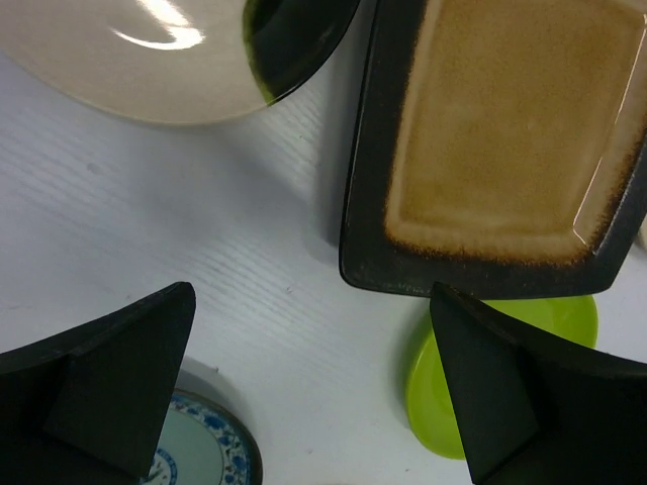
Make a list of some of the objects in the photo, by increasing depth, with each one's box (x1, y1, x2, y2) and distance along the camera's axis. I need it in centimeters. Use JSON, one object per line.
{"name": "beige and black plate", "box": [0, 0, 359, 124], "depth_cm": 14.9}
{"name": "brown square plate", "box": [340, 0, 647, 298], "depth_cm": 21.1}
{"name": "blue floral plate", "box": [141, 391, 262, 485], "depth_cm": 21.5}
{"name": "green bowl", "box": [405, 296, 597, 459], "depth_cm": 26.6}

